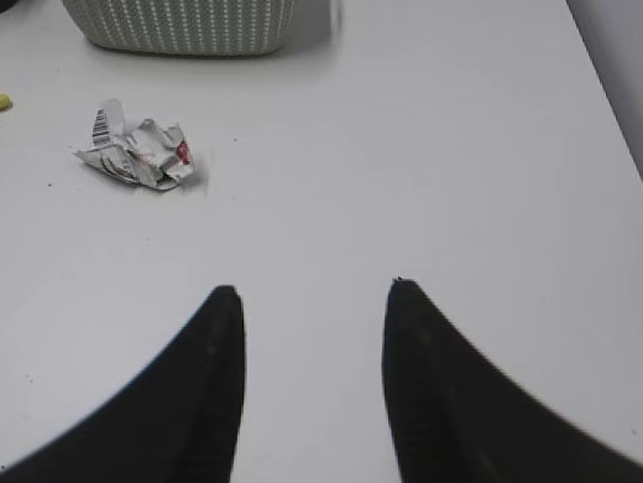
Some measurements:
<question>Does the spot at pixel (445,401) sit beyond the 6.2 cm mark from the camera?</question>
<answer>Yes.</answer>
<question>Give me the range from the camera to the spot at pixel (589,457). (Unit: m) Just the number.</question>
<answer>0.068</answer>
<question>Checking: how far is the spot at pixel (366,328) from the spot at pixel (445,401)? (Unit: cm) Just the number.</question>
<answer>29.0</answer>
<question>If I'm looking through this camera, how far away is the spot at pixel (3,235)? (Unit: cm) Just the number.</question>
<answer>39.2</answer>
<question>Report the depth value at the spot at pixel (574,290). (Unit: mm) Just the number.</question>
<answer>392</answer>
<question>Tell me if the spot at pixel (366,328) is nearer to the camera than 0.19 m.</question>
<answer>No.</answer>
